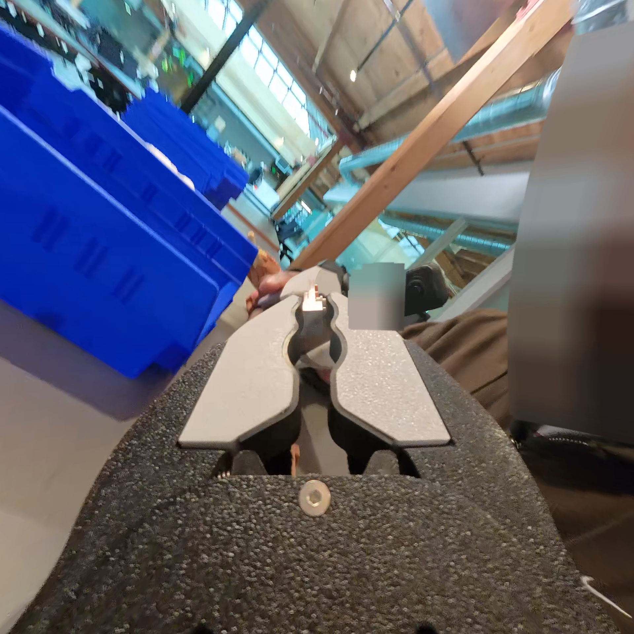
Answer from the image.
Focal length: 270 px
Q: Compute the depth of the surface at column 19, row 578 in camera coordinates. [inches] Digits only.
A: 3.9
Q: How far away does the surface at column 269, row 463 sit from the point where this was shot in inches? Digits only.
A: 8.5
Q: Estimate the camera's range to the surface at column 120, row 611. [inches] Digits only.
A: 1.5
Q: How much distance separates the camera from the surface at column 363, row 119 in inches? Digits only.
A: 195.3
Q: Give me the depth of the surface at column 422, row 43. [inches] Digits only.
A: 121.7
Q: Where along the depth axis is the surface at column 41, row 240, counting from the camera in inches? Digits only.
A: 6.0
